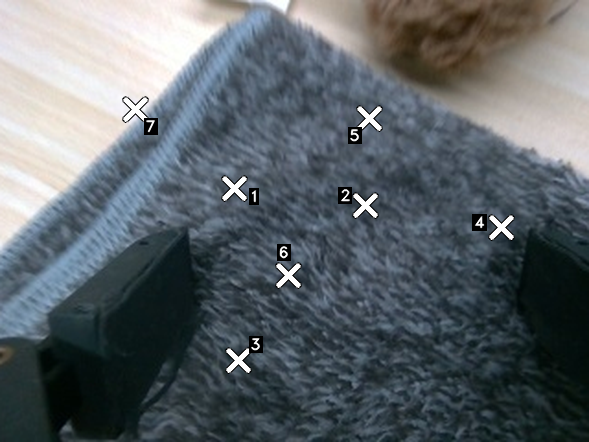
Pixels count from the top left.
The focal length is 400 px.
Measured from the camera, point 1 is 10.1cm away.
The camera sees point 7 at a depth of 13.5cm.
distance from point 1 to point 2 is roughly 3.3cm
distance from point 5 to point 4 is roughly 4.6cm
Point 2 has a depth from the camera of 9.9cm.
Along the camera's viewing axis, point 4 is 9.6cm out.
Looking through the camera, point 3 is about 9.0cm away.
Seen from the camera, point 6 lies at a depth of 9.4cm.
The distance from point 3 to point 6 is 2.2cm.
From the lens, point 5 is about 11.2cm away.
